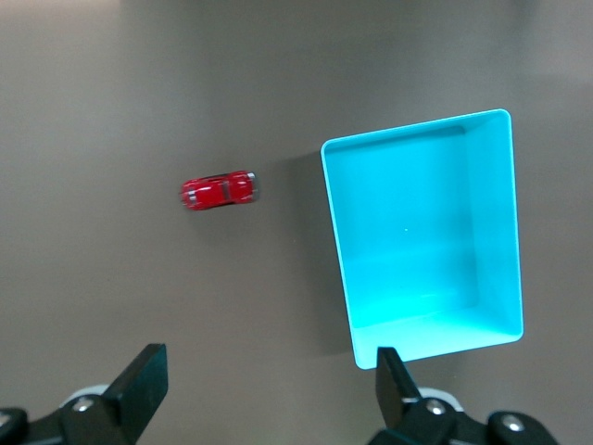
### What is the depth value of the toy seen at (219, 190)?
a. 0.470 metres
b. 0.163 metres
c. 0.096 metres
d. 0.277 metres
a.

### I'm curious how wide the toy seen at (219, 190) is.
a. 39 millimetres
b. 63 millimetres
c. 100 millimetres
a.

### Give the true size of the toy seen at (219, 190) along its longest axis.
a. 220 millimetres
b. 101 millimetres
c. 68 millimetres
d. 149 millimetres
b.

